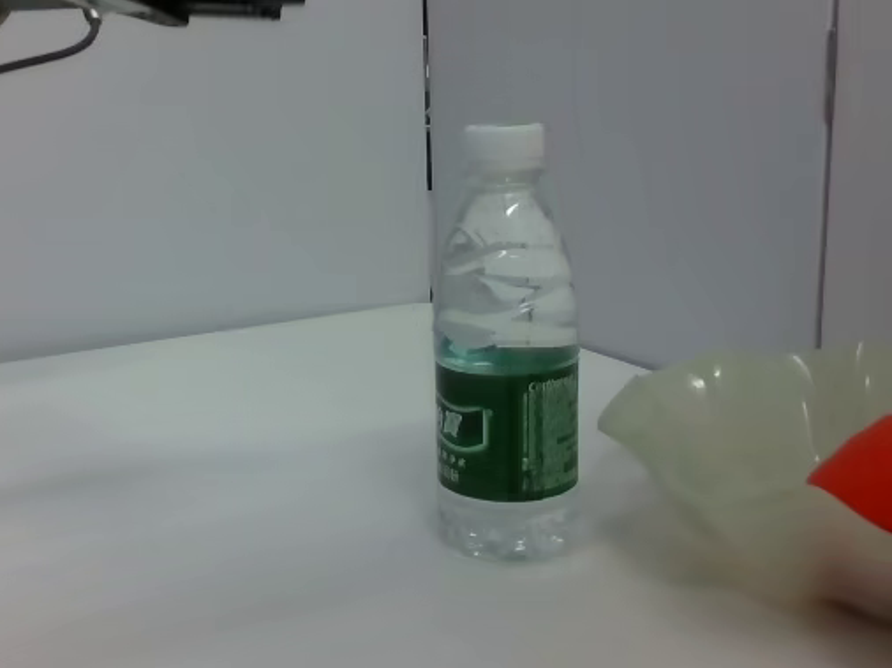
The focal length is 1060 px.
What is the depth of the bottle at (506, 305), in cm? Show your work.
True span ≈ 17.5 cm
Edge pixels: (506, 127), (506, 559)
Span in the image = 559 - 127 = 432 px
Depth = focal length × true span / span in the image = 1060 × 17.5 / 432 = 42.9 cm
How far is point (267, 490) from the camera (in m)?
0.532
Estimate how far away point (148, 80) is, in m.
0.821
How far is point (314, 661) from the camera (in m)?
0.376
